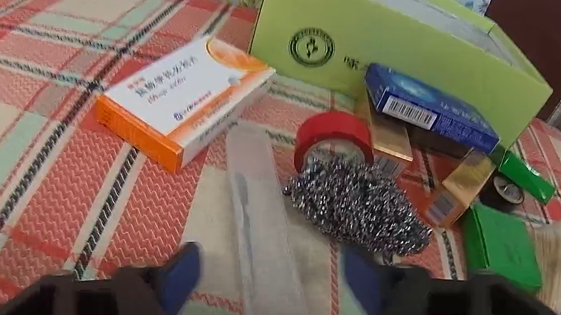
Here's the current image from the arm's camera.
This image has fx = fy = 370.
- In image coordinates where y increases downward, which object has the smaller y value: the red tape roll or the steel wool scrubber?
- The red tape roll
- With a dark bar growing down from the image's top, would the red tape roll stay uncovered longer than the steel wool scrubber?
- No
